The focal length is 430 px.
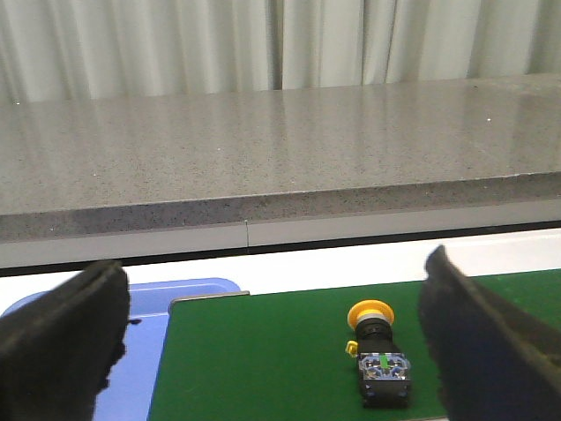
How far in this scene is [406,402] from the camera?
1.045 feet

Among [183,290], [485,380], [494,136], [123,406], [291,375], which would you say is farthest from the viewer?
[494,136]

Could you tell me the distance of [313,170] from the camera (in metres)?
0.647

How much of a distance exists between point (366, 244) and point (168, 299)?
288 millimetres

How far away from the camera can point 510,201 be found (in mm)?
619

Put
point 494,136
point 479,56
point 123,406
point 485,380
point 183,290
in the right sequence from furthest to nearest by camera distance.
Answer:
point 479,56, point 494,136, point 183,290, point 123,406, point 485,380

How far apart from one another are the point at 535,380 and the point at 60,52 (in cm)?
126.8

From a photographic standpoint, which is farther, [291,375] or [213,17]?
[213,17]

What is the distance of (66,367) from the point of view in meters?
0.080

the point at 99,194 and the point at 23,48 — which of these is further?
the point at 23,48

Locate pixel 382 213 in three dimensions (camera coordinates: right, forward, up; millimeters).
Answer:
(143, 608, -4)

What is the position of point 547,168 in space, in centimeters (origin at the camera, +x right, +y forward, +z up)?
(37.3, 60.7, 5.9)

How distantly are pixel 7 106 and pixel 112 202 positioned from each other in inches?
31.71

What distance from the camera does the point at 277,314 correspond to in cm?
41.2

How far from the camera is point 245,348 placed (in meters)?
0.378

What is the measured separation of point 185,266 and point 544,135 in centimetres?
62.2

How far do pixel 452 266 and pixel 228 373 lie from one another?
0.973 feet

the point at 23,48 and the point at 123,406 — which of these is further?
the point at 23,48

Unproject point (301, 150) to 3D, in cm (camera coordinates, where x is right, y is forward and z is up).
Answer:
(3.5, 72.9, 10.2)

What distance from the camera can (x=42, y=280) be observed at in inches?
23.19

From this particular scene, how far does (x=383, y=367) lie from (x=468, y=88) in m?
0.924

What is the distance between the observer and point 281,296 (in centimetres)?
43.3

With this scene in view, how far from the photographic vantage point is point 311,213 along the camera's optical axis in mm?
601
